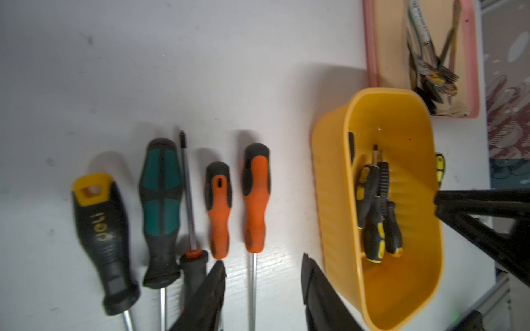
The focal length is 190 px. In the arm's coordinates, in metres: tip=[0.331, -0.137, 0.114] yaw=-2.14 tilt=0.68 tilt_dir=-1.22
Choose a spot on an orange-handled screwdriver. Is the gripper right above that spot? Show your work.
Orange-handled screwdriver: at (256, 197)
Where the gripper would land: (223, 226)
Error right in the picture ≈ 0.028 m
Error up in the picture ≈ 0.024 m
Picture right, in the arm's axes = (cos(yaw), sin(yaw)) = (cos(-2.14), sin(-2.14)) = (-0.539, -0.842)
Picture up, in the arm's axes = (-sin(yaw), cos(yaw)) = (0.842, -0.539)
Move = error right · picture right + error up · picture up = 0.028 · (-0.539, -0.842) + 0.024 · (0.842, -0.539) = (0.005, -0.037) m
Goal = tip + move = (0.331, -0.137) + (0.005, -0.037) = (0.336, -0.174) m
Length of the move = √(0.005² + (-0.037)²) = 0.037 m
Lined up (within 0.02 m)? 0.037 ≥ 0.02, so no
